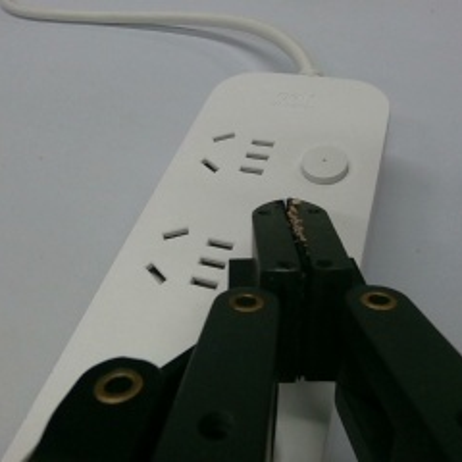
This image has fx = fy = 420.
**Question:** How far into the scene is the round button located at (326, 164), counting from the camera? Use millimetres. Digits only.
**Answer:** 128

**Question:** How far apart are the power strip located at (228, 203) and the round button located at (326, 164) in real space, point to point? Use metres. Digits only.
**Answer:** 0.03

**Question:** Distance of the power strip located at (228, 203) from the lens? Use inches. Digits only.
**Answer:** 5

